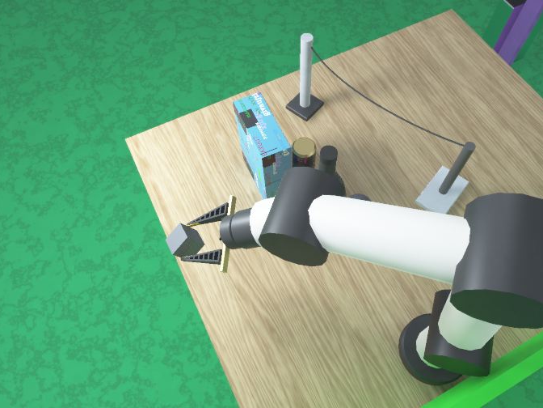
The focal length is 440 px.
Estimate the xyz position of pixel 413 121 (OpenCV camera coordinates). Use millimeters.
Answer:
(370, -217, 1133)

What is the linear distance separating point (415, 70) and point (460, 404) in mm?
903

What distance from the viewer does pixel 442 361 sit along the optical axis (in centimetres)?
69.4

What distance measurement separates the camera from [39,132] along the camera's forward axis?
233.4cm

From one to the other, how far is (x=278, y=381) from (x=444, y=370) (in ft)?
1.04

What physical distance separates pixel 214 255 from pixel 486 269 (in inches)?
16.73

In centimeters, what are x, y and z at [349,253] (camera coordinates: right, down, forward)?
(10.0, 6.4, 56.2)

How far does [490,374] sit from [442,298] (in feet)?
0.46

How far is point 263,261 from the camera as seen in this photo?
97.5 centimetres

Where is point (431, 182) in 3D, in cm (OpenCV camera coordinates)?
(38.0, -5.1, 102.9)

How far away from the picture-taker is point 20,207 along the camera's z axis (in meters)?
2.13

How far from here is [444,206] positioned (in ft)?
3.28

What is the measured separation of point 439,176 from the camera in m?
1.04

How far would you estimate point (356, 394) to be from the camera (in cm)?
84.0

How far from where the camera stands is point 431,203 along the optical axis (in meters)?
1.00

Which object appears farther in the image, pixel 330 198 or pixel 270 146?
pixel 270 146

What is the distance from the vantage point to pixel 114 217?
2085 mm

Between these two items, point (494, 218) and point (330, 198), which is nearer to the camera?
point (494, 218)

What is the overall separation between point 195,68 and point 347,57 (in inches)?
56.99

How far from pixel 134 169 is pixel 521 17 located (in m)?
1.99

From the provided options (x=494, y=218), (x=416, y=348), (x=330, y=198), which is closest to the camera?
(x=494, y=218)

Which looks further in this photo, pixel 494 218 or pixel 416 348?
pixel 416 348

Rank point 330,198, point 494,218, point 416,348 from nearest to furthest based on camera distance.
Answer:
point 494,218 → point 330,198 → point 416,348
